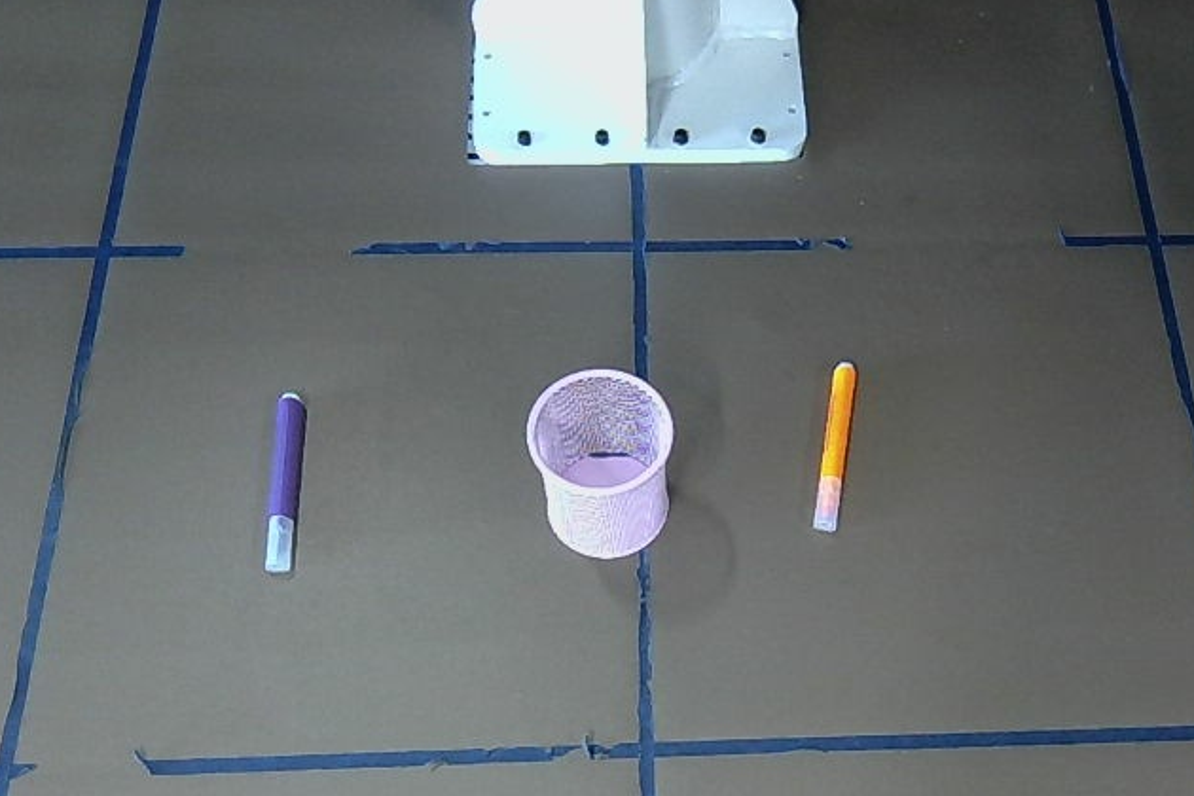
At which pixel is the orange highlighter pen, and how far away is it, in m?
(842, 387), 0.948 m
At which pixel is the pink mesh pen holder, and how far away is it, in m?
(599, 438), 0.911 m
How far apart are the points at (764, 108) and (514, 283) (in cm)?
25.2
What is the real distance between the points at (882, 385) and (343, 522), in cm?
39.4
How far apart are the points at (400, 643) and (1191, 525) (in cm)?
55.1
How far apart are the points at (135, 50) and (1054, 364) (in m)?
0.774
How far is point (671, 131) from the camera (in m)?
1.025
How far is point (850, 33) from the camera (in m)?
1.096
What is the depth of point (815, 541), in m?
0.905
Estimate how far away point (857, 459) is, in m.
0.927
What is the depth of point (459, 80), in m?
1.059
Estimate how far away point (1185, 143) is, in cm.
106.5
